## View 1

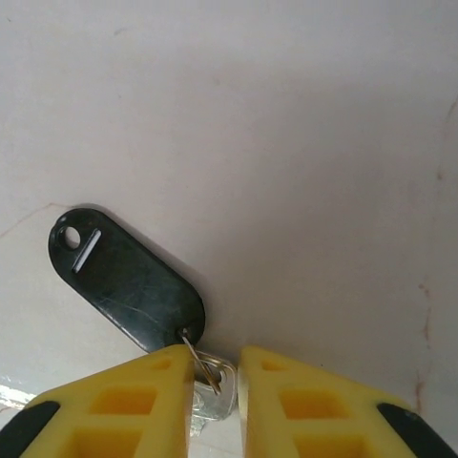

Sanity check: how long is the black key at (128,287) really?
The true length of the black key at (128,287), not its pixel size, is 4.9 centimeters.
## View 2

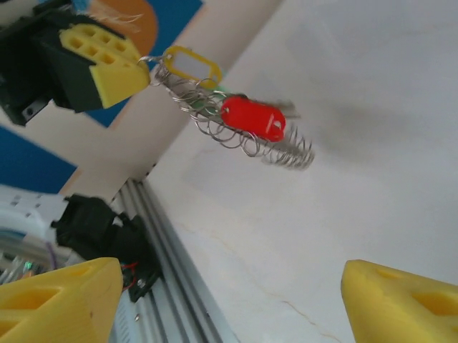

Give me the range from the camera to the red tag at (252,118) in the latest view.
The red tag at (252,118) in the latest view has a depth from the camera of 20.3 centimeters.
